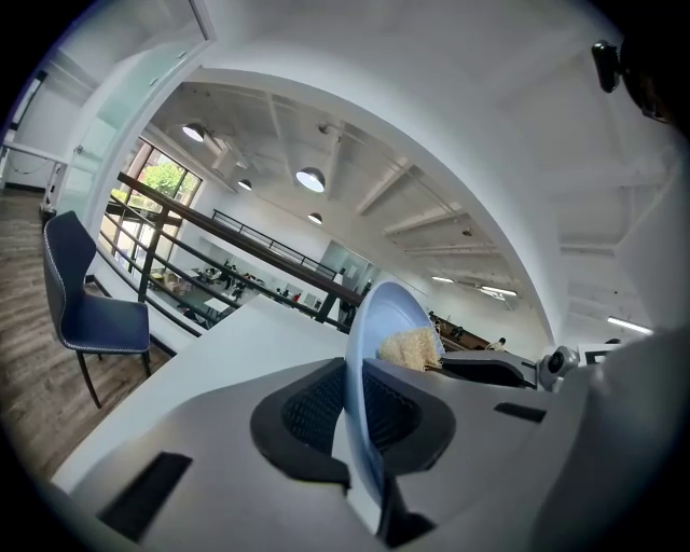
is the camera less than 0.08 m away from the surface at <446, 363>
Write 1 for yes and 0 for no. 0
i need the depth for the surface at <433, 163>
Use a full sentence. Seen from the camera, the surface at <433, 163> lies at a depth of 104.5 cm.
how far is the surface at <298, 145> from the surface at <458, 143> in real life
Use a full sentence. A string stretched from the surface at <458, 143> to the surface at <298, 145> would measure 419.0 cm.
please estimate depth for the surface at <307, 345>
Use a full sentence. Looking through the camera, the surface at <307, 345> is about 61.9 cm away.
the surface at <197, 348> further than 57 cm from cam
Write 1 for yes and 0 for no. 0
